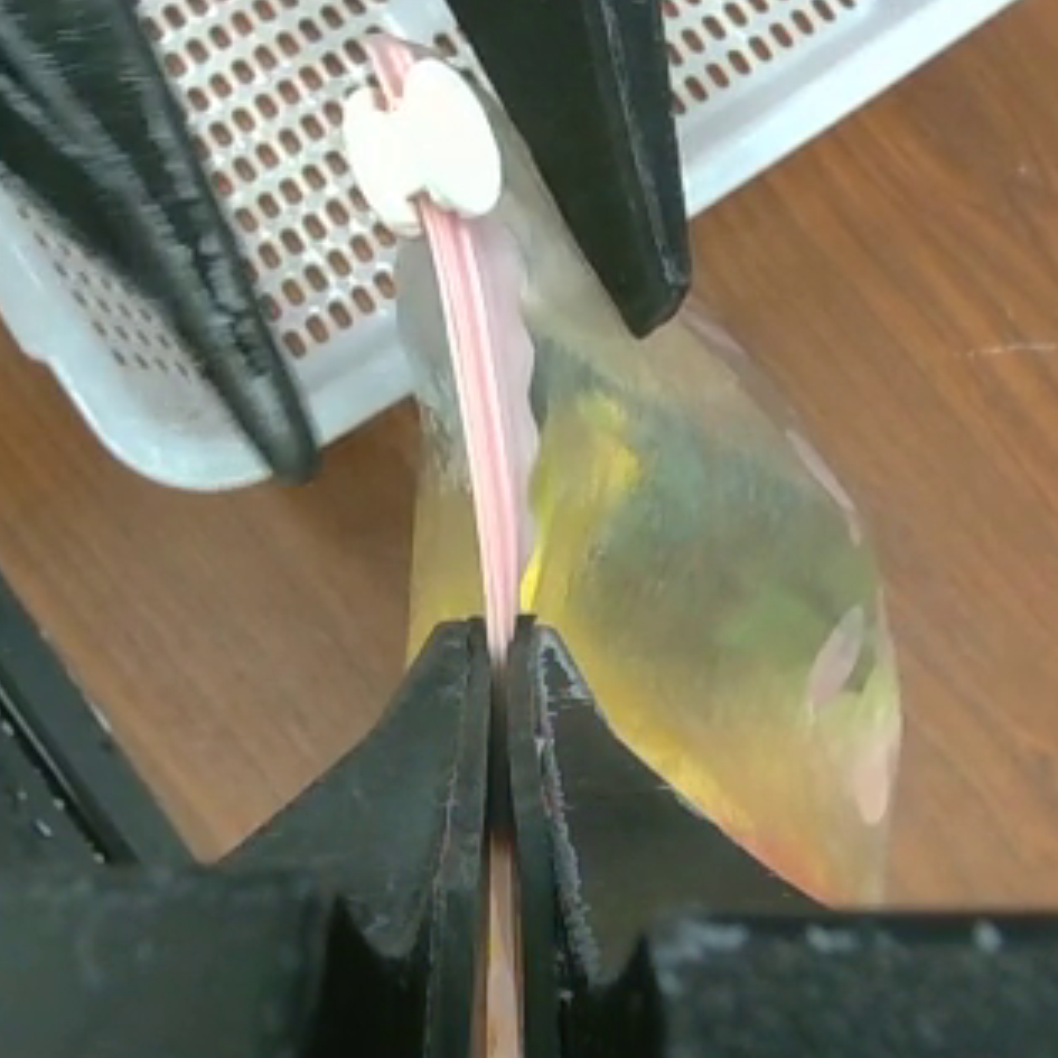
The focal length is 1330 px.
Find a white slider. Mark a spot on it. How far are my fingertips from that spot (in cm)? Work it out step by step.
Where the fingertips would meet: at (501, 640), depth ≈ 14.9 cm
White slider: at (431, 142), depth ≈ 13.3 cm
Forward = object depth - fingertip depth = 13.3 - 14.9 = -1.6 cm
Right of the fingertips ≈ -0.7 cm
Down from the fingertips ≈ -5.2 cm
Distance = √(forward² + right² + down²) = √((-1.6)² + (-0.7)² + (-5.2)²) = 5.5 cm
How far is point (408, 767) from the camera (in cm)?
9.7
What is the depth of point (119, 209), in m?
0.136
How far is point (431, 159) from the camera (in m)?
0.133
